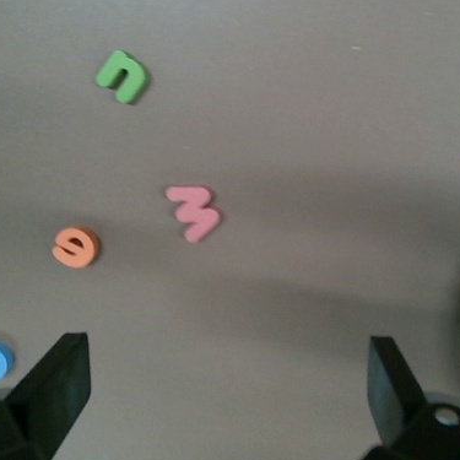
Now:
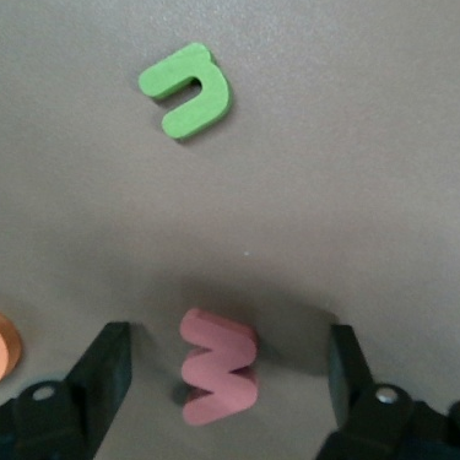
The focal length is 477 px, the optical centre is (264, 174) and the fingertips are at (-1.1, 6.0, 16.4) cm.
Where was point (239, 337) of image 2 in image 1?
[198, 190]
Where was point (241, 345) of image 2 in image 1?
[201, 194]
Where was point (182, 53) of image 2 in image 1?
[112, 58]
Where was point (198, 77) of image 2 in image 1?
[125, 68]
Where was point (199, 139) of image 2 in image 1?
[138, 98]
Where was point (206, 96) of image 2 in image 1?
[133, 76]
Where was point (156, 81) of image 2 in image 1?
[104, 77]
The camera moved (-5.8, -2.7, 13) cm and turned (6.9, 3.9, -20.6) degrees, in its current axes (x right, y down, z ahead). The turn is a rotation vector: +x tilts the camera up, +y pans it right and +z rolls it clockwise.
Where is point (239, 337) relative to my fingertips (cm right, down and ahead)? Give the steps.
Match in image 1: (198, 190)
Lens distortion: small
Corrected for the turn = (198, 190) rotated by (-6.9, -3.9, 20.6) degrees = (153, 217)
Shift in y = 217 - 337 = -120 px
Pixels from centre = 217 - 174 = 43 px
Depth = (focal length * move down - pixels from centre * move ahead) / shift = (477 * (-2.7) - 43 * 13) / (-120) = (-1287.9 - 559) / (-120) = -1846.9 / (-120) = 15.4 cm
Right of the camera = (x - centre x) * depth / focal length = (239 - 264) * 15.4 / 477 = -0.8 cm
Down from the camera = (y - centre y) * depth / focal length = (337 - 174) * 15.4 / 477 = 5.3 cm
From the fingertips = (right, down, depth) - fingertips = (-0.8, 5.3, 15.4) - (-1.1, 6.0, 16.4) = (0.3, -0.7, -1.0) cm
Would closing now pinch that exact spot? yes
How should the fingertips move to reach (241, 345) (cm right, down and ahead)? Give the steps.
Match in image 1: (201, 194)
Lens distortion: small
Corrected for the turn = (201, 194) rotated by (-6.9, -3.9, 20.6) degrees = (154, 221)
Shift in y = 221 - 345 = -124 px
Pixels from centre = 221 - 174 = 47 px
Depth = (focal length * move down - pixels from centre * move ahead) / shift = (477 * (-2.7) - 47 * 13) / (-124) = (-1287.9 - 611) / (-124) = -1898.9 / (-124) = 15.3 cm
Right of the camera = (x - centre x) * depth / focal length = (241 - 264) * 15.3 / 477 = -0.7 cm
Down from the camera = (y - centre y) * depth / focal length = (345 - 174) * 15.3 / 477 = 5.5 cm
From the fingertips = (right, down, depth) - fingertips = (-0.7, 5.5, 15.3) - (-1.1, 6.0, 16.4) = (0.4, -0.5, -1.1) cm
Would closing now pinch that exact spot? yes
